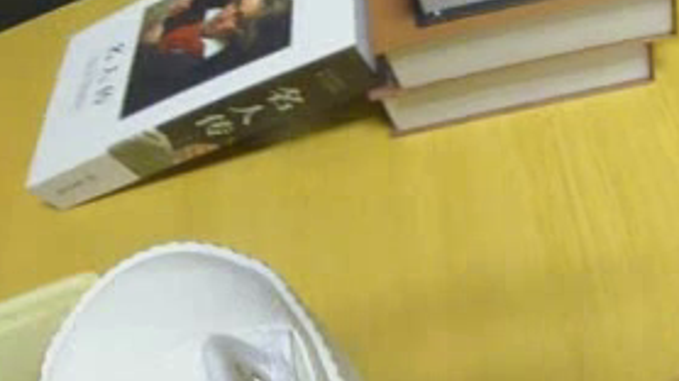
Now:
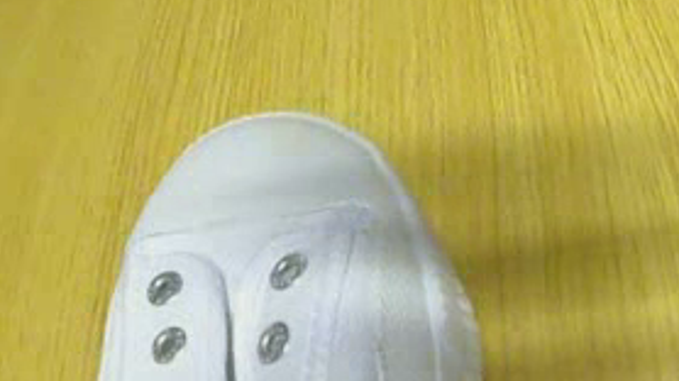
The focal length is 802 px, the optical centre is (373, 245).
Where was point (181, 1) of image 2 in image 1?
[565, 220]
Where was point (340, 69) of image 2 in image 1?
out of view
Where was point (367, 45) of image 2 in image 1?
out of view
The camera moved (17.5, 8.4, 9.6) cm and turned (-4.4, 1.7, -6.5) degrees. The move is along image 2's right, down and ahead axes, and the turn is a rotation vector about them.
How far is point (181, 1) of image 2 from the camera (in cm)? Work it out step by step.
Match in image 1: (565, 220)
Lens distortion: too large to triangulate
Depth by eye ≈ 32.3 cm
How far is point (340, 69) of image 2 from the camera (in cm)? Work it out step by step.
Match in image 1: out of view, so can't triangulate
Depth by eye ≈ 27.7 cm
